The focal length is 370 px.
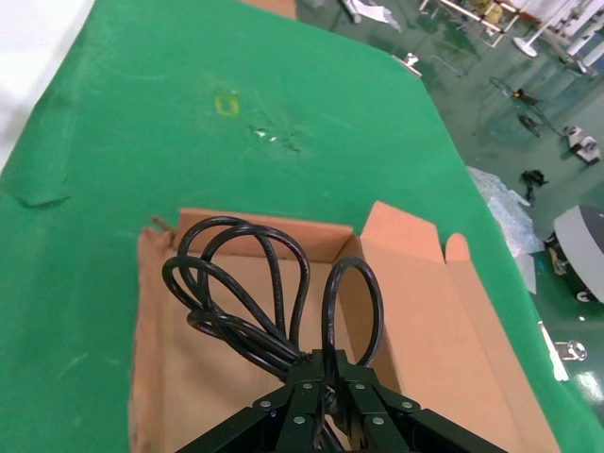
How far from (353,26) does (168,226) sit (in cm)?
298.9

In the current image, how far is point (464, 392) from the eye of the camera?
14.45 inches

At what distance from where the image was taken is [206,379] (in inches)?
11.61

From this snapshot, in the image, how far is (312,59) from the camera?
0.657 meters

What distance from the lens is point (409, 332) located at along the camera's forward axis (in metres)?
0.356

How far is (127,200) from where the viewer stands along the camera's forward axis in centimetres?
35.8

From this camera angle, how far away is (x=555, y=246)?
79.43 inches

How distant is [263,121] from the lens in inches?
20.09

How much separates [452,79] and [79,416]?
338.1 cm

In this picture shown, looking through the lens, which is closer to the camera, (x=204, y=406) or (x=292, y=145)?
(x=204, y=406)

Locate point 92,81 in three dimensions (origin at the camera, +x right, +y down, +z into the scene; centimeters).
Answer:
(-23.7, -16.5, 41.1)

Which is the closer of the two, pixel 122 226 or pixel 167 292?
pixel 167 292

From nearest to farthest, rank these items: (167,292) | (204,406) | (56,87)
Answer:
(204,406), (167,292), (56,87)

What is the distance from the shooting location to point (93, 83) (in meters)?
0.411

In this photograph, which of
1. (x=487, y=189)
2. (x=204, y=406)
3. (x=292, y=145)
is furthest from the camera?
(x=487, y=189)

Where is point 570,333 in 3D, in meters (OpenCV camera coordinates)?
(1.275, 0.502, 1.749)

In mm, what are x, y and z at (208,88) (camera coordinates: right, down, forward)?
(-130, -191, 501)

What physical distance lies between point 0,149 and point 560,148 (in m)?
3.686

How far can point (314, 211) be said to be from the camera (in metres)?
0.453

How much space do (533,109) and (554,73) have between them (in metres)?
1.482

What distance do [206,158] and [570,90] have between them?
16.757ft

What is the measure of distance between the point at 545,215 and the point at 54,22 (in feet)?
8.592
